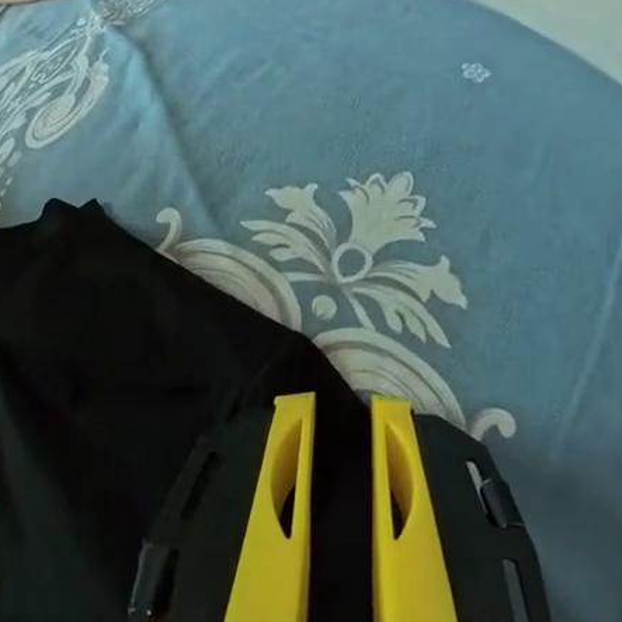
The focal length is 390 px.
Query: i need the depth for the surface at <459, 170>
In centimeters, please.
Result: 27.8
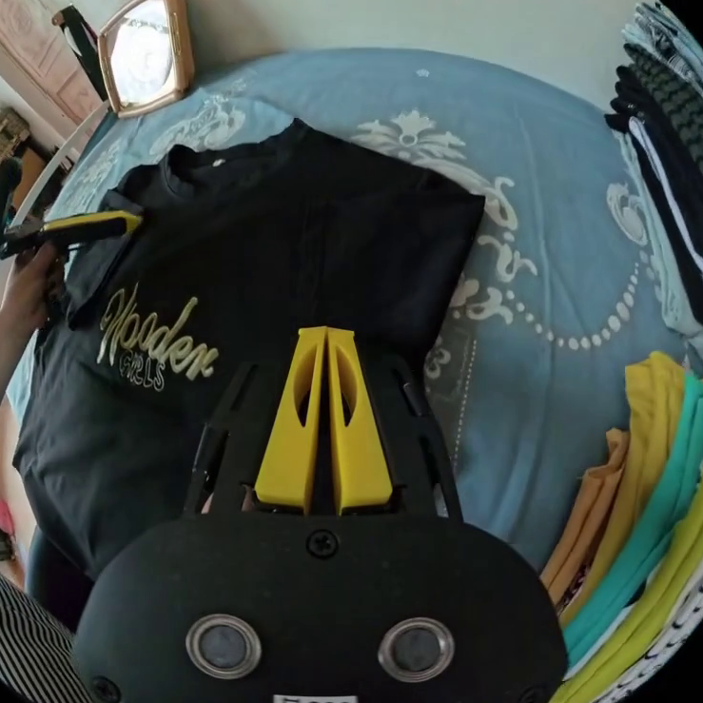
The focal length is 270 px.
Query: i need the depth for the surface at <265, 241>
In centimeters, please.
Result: 26.5
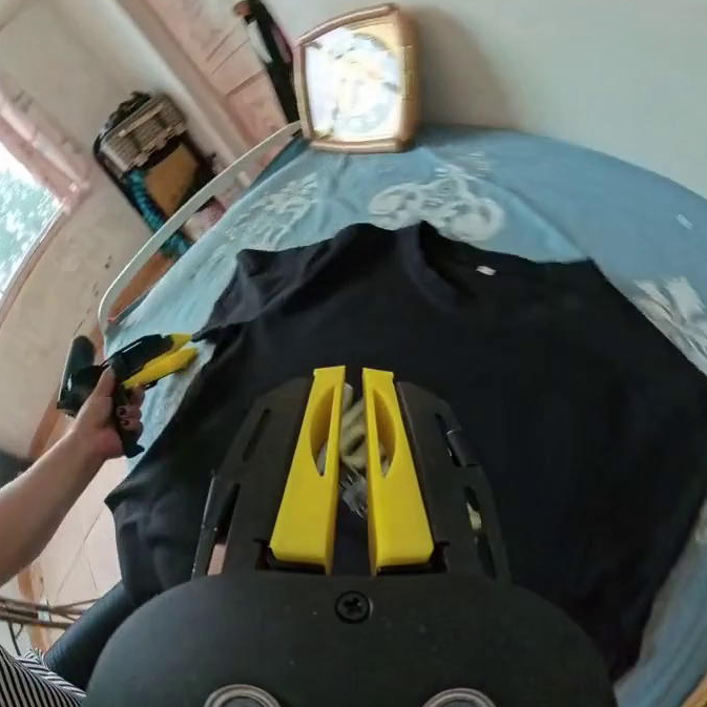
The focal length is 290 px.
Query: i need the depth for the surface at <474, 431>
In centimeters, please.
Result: 27.8
